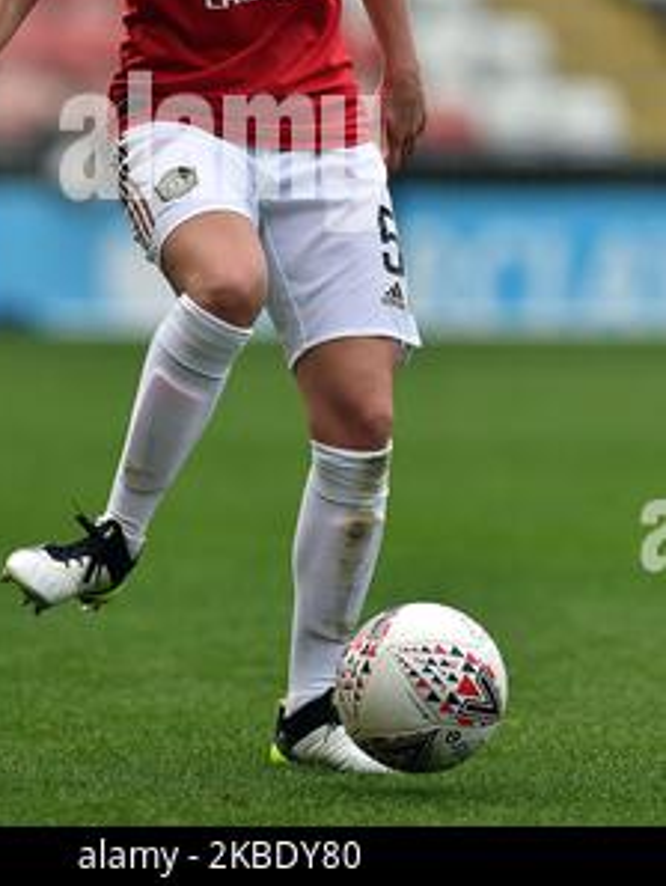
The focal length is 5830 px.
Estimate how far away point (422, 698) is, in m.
9.19
